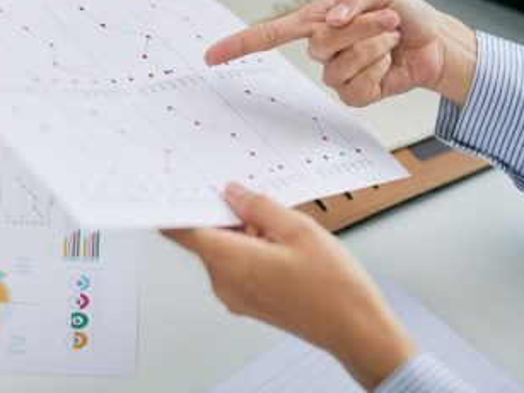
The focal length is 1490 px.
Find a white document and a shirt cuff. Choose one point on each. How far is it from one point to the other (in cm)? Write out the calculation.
White document: at (133, 99), depth ~ 90.3 cm
Shirt cuff: at (500, 105), depth ~ 99.0 cm
Difference in the image plane ~ 23.9 cm
Depth difference = 99.0 - 90.3 = 8.7 cm
Straight-line distance = sqrt(difference in the image plane**2 + depth difference**2) = sqrt(23.9**2 + 8.7**2) = 25.4 cm
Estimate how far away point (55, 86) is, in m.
0.88
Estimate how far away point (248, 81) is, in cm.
96.3
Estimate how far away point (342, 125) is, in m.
0.95
